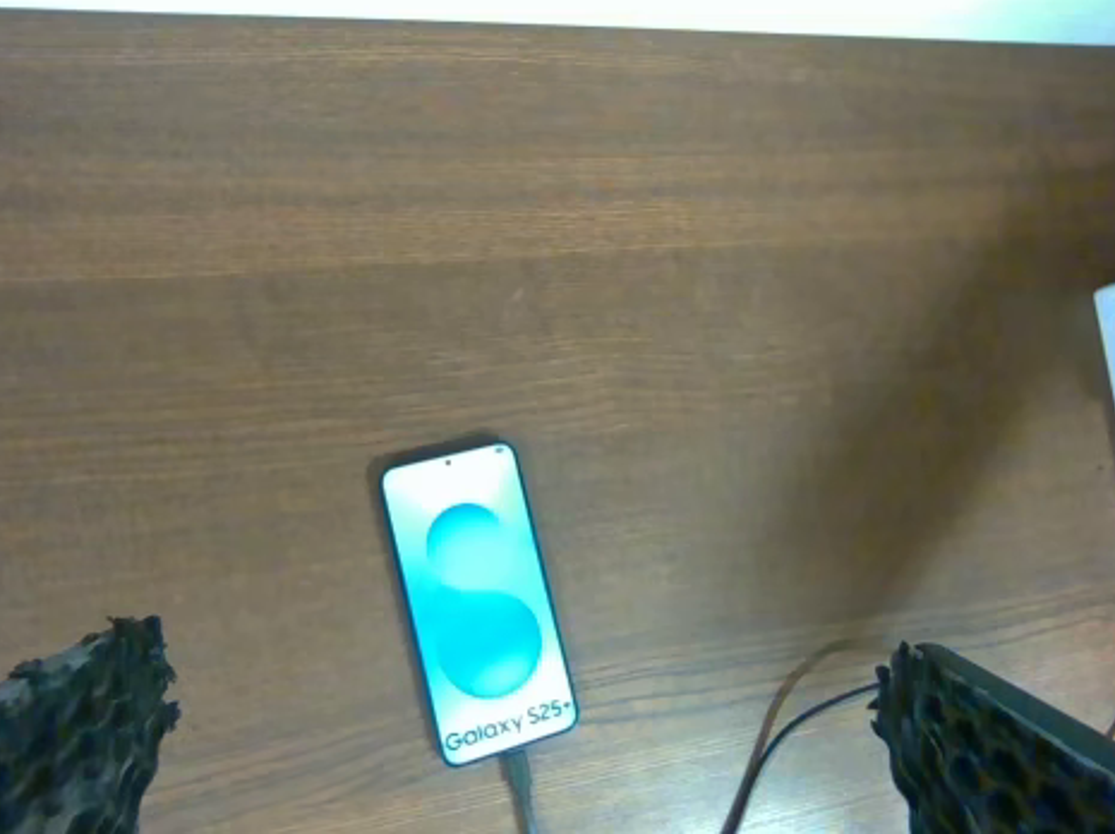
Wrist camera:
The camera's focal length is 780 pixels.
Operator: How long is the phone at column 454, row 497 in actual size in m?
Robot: 0.158 m
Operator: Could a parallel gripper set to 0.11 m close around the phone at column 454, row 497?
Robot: Yes
